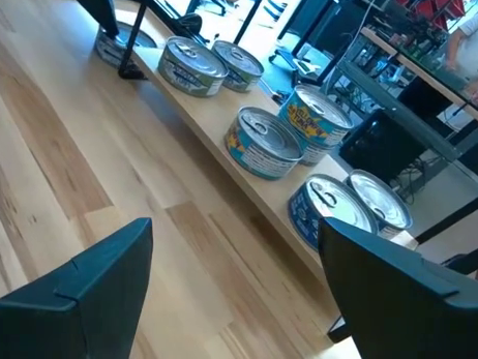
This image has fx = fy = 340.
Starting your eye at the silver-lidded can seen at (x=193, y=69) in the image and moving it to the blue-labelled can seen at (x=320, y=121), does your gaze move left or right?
Right.
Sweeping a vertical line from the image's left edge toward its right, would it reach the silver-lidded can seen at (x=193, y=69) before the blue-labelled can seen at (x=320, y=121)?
Yes.
